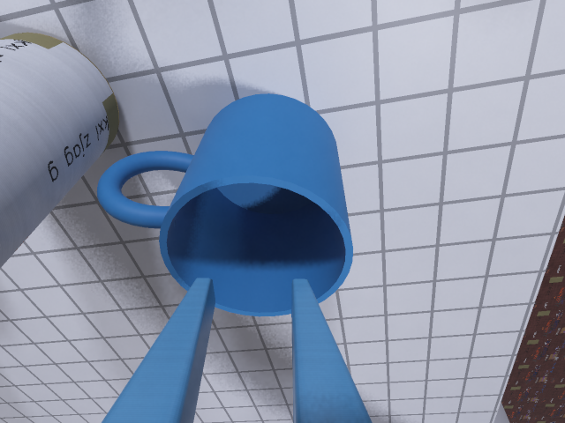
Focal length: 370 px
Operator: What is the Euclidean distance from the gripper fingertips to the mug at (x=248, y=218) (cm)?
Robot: 9.6
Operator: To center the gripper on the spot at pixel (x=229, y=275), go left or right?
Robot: left
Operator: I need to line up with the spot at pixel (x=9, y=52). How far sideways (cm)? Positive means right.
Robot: -10.0
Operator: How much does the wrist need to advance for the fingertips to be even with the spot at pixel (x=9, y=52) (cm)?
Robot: 6.9
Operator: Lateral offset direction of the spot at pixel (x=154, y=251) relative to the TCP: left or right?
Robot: left
